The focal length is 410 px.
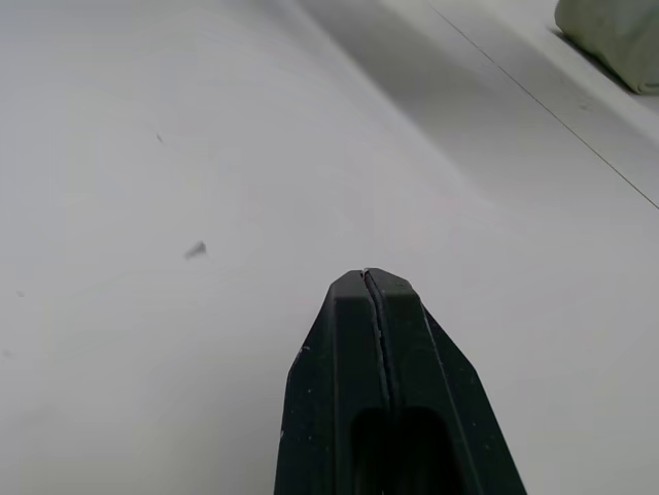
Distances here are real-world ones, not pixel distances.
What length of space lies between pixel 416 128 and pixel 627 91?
0.236 meters

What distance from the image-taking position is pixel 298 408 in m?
0.061

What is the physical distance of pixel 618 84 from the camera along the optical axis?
0.334 meters

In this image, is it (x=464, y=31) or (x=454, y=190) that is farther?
(x=464, y=31)

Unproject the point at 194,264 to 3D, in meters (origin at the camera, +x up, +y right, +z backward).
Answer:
(-0.007, -0.046, -0.143)

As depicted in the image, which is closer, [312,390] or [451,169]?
[312,390]

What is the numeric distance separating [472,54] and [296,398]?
0.309 metres

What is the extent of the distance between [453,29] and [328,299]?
31.3 centimetres

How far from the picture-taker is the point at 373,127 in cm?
21.9

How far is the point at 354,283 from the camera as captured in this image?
84 millimetres

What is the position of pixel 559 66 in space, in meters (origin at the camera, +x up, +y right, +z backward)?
(0.145, 0.191, -0.322)

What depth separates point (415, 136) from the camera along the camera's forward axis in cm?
22.0

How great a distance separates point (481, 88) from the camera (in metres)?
0.268

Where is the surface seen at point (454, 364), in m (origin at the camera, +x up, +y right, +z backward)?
(-0.020, 0.022, -0.067)

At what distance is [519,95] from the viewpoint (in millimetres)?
273

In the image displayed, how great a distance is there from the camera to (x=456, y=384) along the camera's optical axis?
0.063 metres

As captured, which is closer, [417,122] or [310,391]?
[310,391]

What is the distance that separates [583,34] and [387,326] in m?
0.369

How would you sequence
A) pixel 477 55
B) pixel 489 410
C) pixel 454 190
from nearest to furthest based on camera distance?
pixel 489 410 < pixel 454 190 < pixel 477 55

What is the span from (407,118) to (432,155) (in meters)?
0.032

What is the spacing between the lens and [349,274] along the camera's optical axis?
0.298ft

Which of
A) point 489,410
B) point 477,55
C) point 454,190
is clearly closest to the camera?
point 489,410
